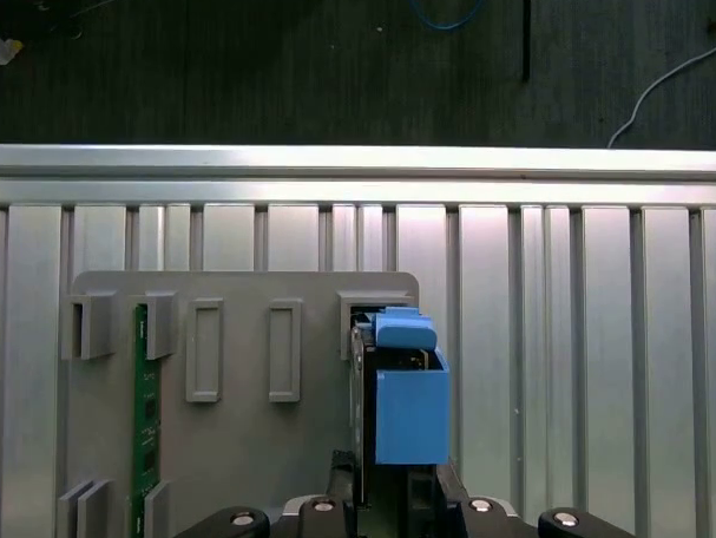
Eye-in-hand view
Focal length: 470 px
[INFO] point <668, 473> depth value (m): 0.289
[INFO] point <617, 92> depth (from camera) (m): 1.144
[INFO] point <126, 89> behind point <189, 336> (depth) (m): 0.845
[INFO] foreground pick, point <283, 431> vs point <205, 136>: point <283, 431>
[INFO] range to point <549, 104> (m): 1.136
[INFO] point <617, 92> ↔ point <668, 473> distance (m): 1.120
